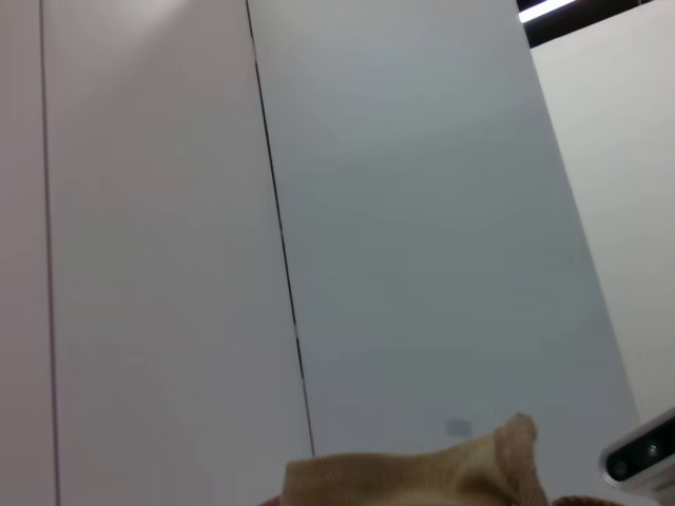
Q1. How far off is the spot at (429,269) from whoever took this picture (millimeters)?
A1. 815 mm.

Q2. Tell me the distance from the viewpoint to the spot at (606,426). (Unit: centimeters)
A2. 67.8 cm.

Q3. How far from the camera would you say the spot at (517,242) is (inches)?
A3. 30.3 in.

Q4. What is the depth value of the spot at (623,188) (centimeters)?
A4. 218.5 cm.

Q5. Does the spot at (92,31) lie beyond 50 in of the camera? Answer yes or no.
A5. No.

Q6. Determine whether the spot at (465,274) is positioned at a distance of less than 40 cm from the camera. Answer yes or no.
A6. No.

